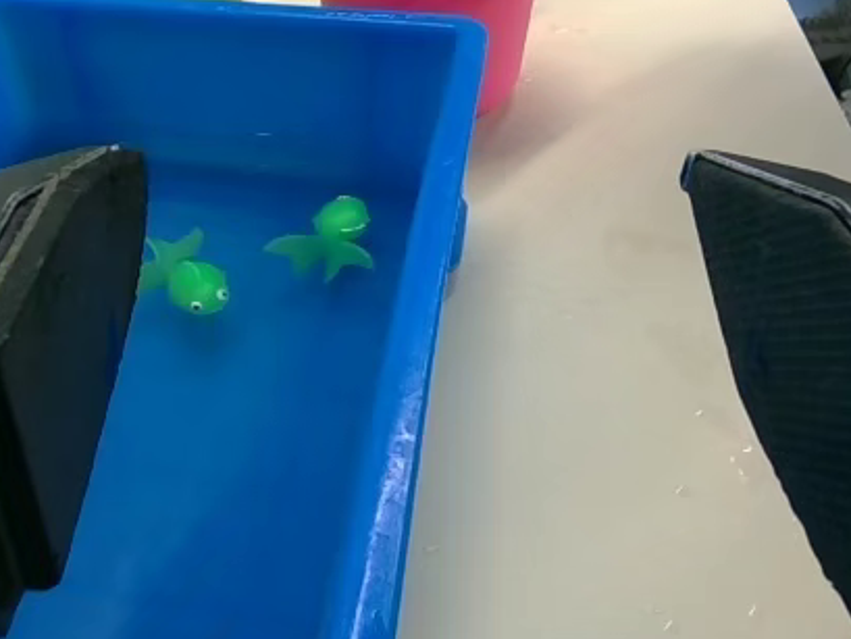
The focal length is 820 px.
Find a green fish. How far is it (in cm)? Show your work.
Location: (342, 219)
Opposite edges: (295, 272), (370, 222)
Apparent size = sqrt((370 - 295)**2 + (272 - 222)**2) = 90 px
Physical size ~ 3.1 cm
Depth = focal length * physical size / apparent size = 820 * 3.1 / 90 = 28.2 cm
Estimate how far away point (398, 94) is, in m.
0.28
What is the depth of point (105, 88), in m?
0.31
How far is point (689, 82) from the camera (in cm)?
39.9
